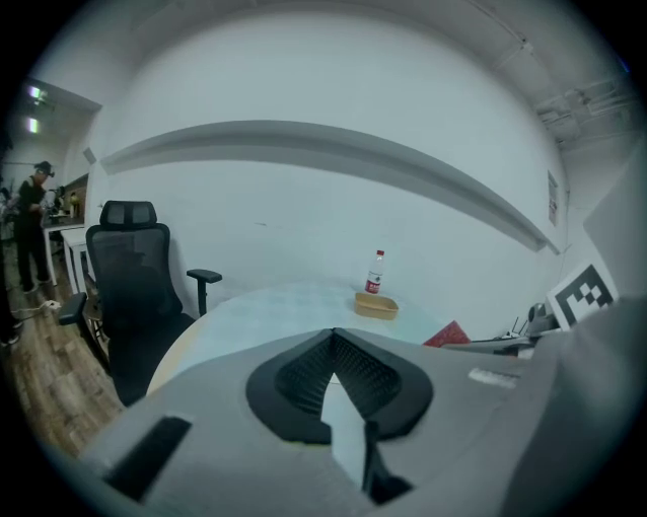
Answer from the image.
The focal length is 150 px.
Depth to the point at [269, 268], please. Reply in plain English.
The point at [269, 268] has a depth from the camera of 848 mm.
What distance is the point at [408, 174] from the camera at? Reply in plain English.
The z-distance from the camera to the point at [408, 174] is 736 mm.
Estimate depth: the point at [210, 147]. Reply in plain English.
In camera coordinates, the point at [210, 147] has a depth of 706 mm.
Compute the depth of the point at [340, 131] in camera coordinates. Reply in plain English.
Along the camera's viewing axis, the point at [340, 131] is 581 mm out.
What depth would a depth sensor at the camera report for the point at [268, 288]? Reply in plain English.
The distance from the camera to the point at [268, 288] is 608 mm.
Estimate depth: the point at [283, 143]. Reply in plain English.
The camera sees the point at [283, 143] at a depth of 713 mm.
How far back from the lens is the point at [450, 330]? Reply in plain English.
The point at [450, 330] appears at a camera distance of 146 mm.
